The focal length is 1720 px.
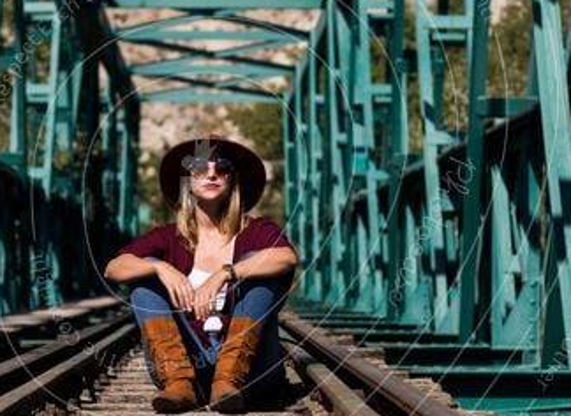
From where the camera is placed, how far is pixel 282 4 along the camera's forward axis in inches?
1292

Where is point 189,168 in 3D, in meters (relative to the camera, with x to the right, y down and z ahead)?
(-0.36, -0.15, 6.49)

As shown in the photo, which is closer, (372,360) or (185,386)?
(185,386)

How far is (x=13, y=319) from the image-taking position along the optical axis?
15.7 m

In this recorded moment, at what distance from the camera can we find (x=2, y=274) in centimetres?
1955

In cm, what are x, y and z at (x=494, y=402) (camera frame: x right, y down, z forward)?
(100, 93, 829)

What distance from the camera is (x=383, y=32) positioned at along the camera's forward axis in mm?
30907

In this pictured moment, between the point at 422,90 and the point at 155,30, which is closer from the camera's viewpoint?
the point at 422,90

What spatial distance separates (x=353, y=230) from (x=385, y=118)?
173 centimetres

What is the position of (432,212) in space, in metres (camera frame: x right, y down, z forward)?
(1.28, 0.04, 15.06)

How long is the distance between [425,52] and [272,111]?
1874 inches

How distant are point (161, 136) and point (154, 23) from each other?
3622cm

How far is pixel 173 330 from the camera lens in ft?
20.9

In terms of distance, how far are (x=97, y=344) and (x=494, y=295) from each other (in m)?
2.82

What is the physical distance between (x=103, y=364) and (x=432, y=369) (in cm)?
216

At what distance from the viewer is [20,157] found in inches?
798

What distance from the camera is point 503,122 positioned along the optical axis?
12046 millimetres

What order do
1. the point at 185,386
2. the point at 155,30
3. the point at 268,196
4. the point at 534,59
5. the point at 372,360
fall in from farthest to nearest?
the point at 268,196 → the point at 155,30 → the point at 534,59 → the point at 372,360 → the point at 185,386

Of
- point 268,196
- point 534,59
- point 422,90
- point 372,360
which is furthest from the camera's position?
point 268,196

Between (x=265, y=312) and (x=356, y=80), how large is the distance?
18837 mm

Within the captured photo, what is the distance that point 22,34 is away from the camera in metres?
21.3

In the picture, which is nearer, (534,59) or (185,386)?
(185,386)

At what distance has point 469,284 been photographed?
41.6 ft
